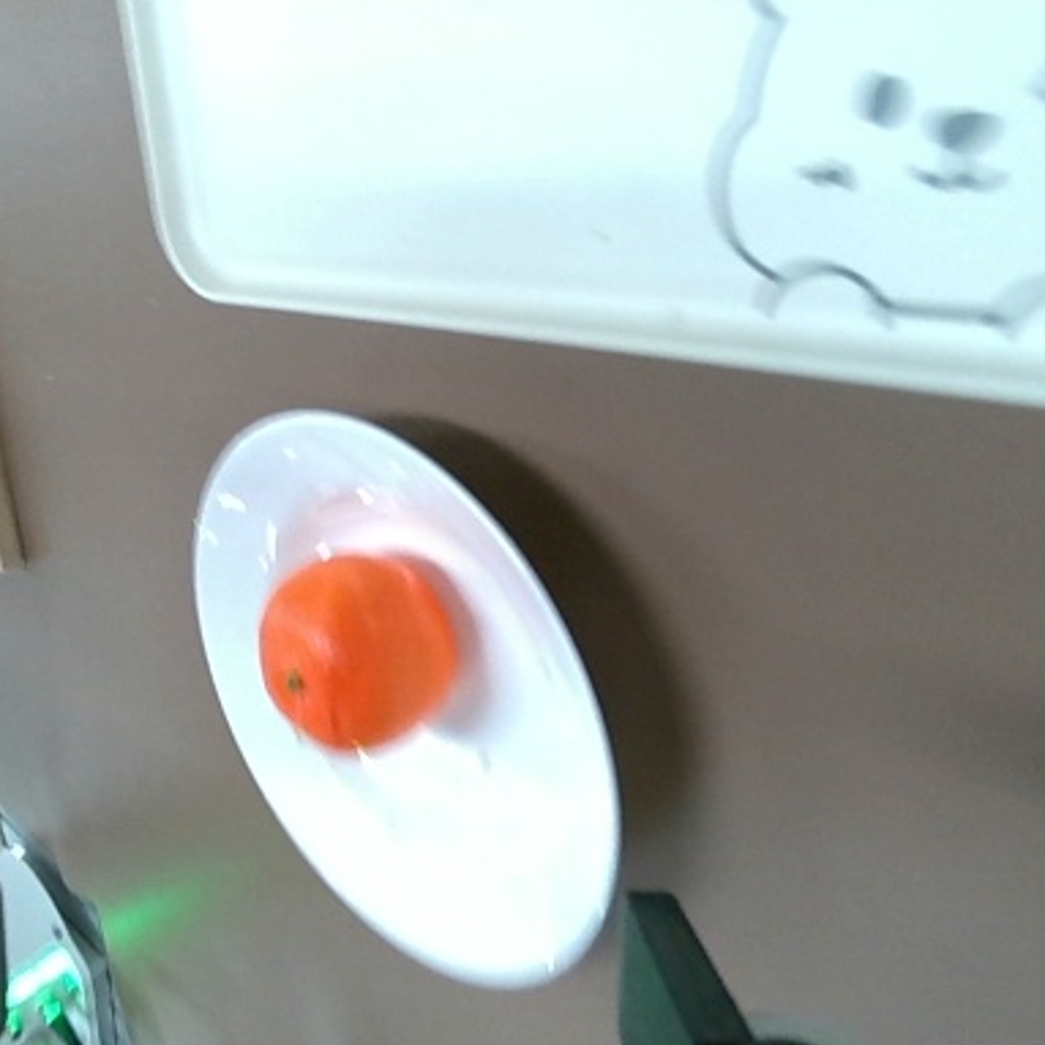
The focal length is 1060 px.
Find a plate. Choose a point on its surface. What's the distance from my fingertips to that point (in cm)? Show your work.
Where the fingertips would meet: pixel (322, 915), depth ≈ 16.4 cm
Plate: pixel (467, 885), depth ≈ 41.1 cm
Forward = object depth - fingertip depth = 41.1 - 16.4 = 24.7 cm
Right of the fingertips ≈ 4.1 cm
Down from the fingertips ≈ 7.8 cm
Straight-line distance = sqrt(forward^2 + right^2 + down^2) = sqrt(24.7^2 + 4.1^2 + 7.8^2) = 26.2 cm
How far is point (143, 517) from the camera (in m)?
0.555
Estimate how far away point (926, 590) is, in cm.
25.6
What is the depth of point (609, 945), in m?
0.384
